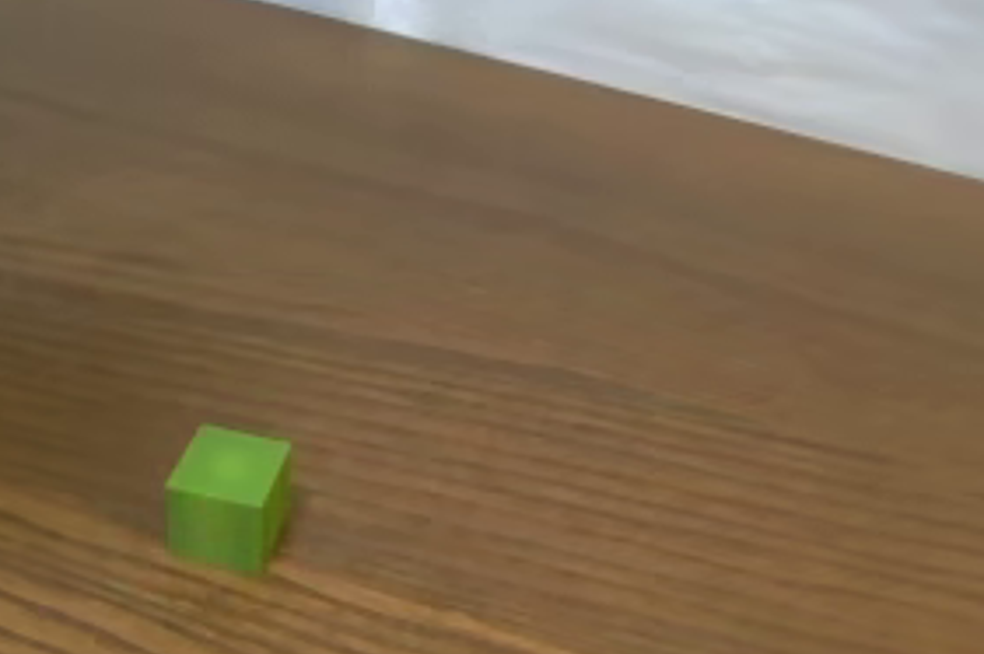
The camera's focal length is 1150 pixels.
Q: narrower than 70 millimeters, the green cube? Return a boolean.
A: True
Q: The green cube is how far from the camera? In mm, please. No need to be exact.
A: ~315 millimeters
